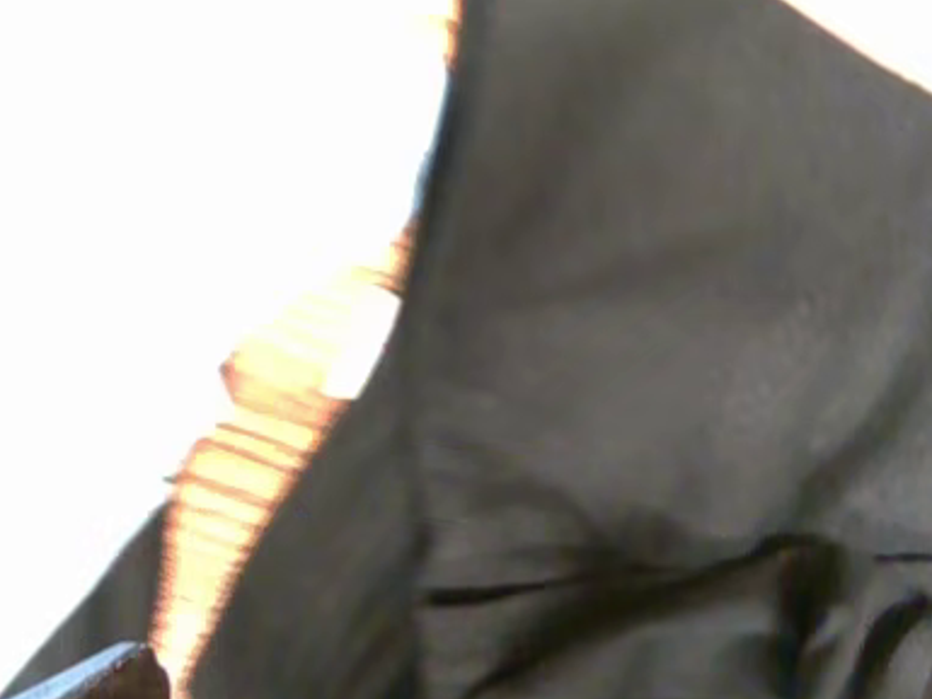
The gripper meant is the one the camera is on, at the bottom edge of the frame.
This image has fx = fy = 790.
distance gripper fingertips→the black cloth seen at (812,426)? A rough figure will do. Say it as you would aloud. one hundred eleven millimetres
